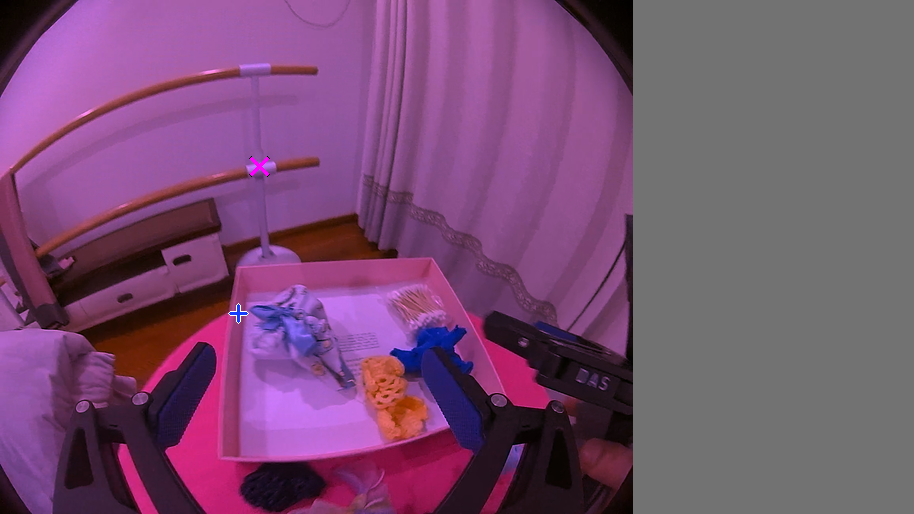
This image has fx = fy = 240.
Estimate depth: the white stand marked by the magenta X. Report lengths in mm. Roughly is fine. It's 1021 millimetres away.
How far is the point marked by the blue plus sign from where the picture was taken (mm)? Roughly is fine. Estimated at 341 millimetres.
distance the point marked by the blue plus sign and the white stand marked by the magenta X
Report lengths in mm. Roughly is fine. Looks like 873 millimetres.
